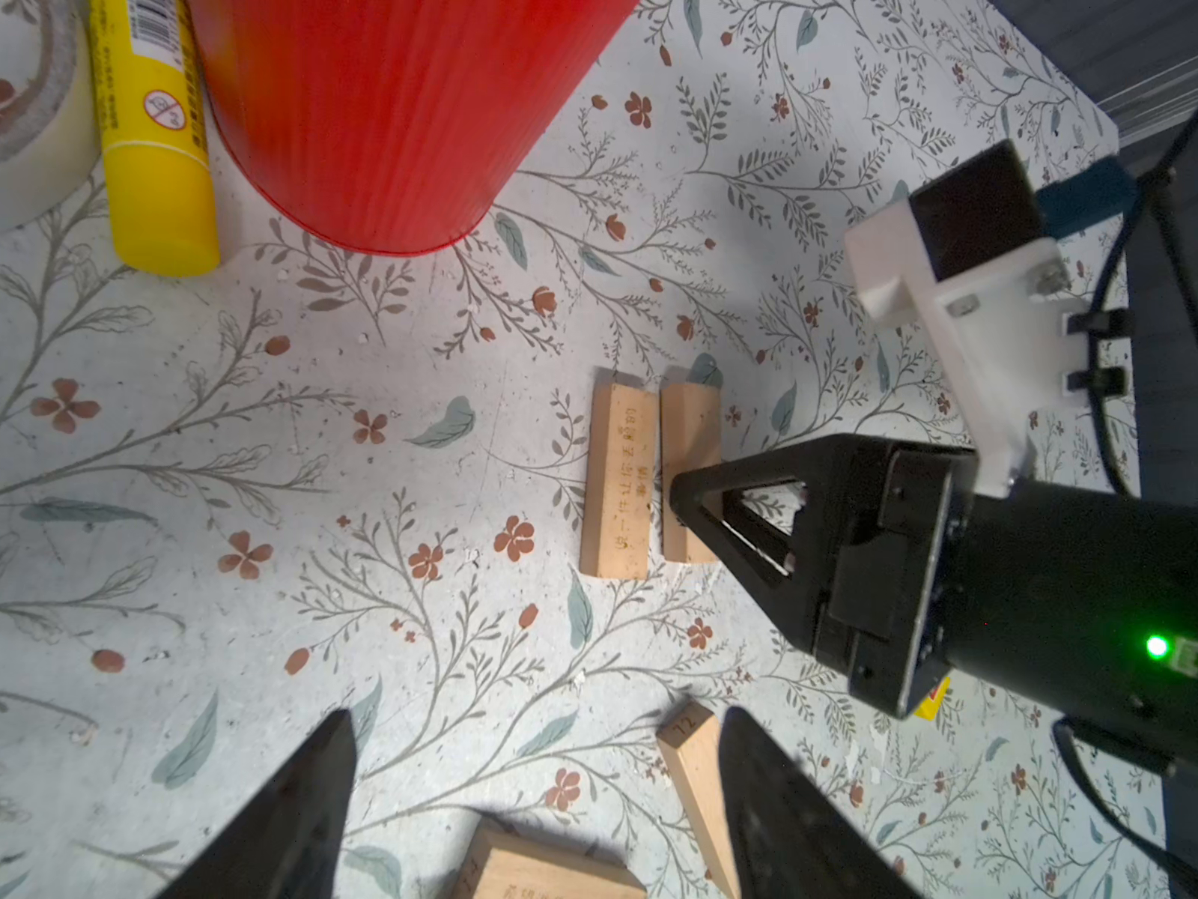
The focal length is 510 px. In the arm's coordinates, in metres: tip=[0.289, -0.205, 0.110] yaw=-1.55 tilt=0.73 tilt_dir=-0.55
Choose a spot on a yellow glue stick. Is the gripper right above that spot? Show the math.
Yellow glue stick: at (143, 48)
Where the gripper would land: (412, 635)
Error right in the picture ≈ -0.084 m
Error up in the picture ≈ 0.158 m
Picture right, in the arm's axes = (cos(yaw), sin(yaw)) = (cos(-1.55), sin(-1.55)) = (0.021, -1.000)
Picture up, in the arm's axes = (-sin(yaw), cos(yaw)) = (1.000, 0.021)
Move = error right · picture right + error up · picture up = -0.084 · (0.021, -1.000) + 0.158 · (1.000, 0.021) = (0.156, 0.087) m
Goal = tip + move = (0.289, -0.205) + (0.156, 0.087) = (0.445, -0.118) m
Distance to move = √(0.156² + 0.087²) = 0.179 m
Lined up (within 0.02 m)? 0.179 ≥ 0.02, so no
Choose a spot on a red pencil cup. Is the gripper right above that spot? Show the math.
Red pencil cup: at (382, 107)
Where the gripper would land: (412, 635)
Error right in the picture ≈ -0.027 m
Error up in the picture ≈ 0.130 m
Picture right, in the arm's axes = (cos(yaw), sin(yaw)) = (cos(-1.55), sin(-1.55)) = (0.021, -1.000)
Picture up, in the arm's axes = (-sin(yaw), cos(yaw)) = (1.000, 0.021)
Move = error right · picture right + error up · picture up = -0.027 · (0.021, -1.000) + 0.130 · (1.000, 0.021) = (0.129, 0.030) m
Goal = tip + move = (0.289, -0.205) + (0.129, 0.030) = (0.418, -0.175) m
Distance to move = √(0.129² + 0.030²) = 0.132 m
Lined up (within 0.02 m)? 0.132 ≥ 0.02, so no
